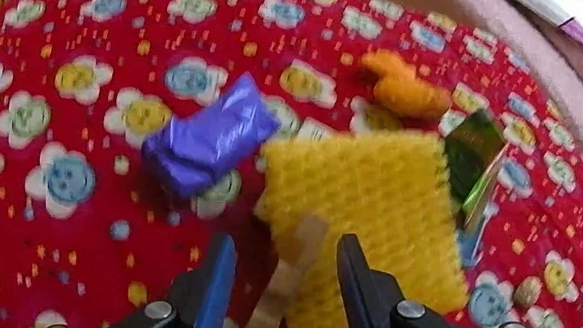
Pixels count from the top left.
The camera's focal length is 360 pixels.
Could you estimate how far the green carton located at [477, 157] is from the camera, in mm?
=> 146mm from the camera.
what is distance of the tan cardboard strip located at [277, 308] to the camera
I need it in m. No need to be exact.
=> Around 0.12m.
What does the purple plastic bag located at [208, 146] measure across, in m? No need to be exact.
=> 0.03m, roughly.
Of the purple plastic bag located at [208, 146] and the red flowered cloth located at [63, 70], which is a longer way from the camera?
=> The red flowered cloth, I'd say.
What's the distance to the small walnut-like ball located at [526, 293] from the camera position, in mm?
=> It's 160mm away.
